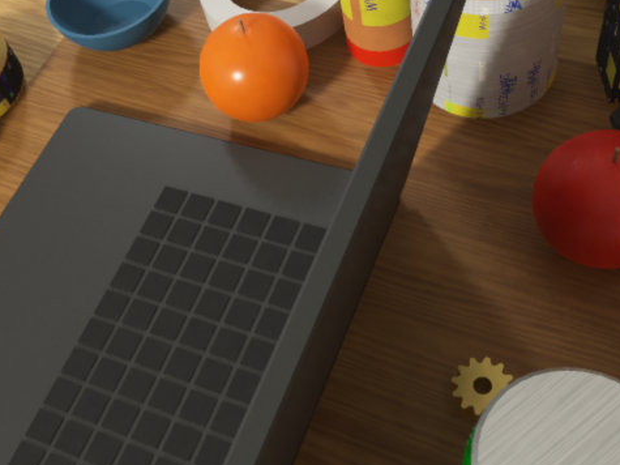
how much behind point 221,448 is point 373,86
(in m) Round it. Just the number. 0.13
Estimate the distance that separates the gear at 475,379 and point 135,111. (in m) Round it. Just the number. 0.30
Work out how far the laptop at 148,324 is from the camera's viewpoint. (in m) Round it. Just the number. 0.46
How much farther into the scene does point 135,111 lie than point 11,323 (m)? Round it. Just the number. 0.09
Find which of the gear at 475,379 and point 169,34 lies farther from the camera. point 169,34
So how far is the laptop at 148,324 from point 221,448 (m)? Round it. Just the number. 0.09
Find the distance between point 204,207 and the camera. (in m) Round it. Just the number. 0.50
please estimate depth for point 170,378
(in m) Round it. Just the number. 0.44
